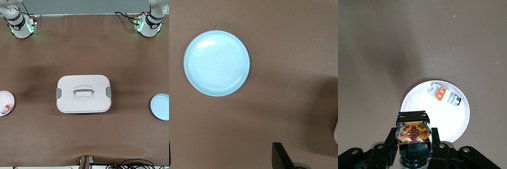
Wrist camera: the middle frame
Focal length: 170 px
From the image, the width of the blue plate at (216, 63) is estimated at 19cm.
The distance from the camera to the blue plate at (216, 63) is 50cm.
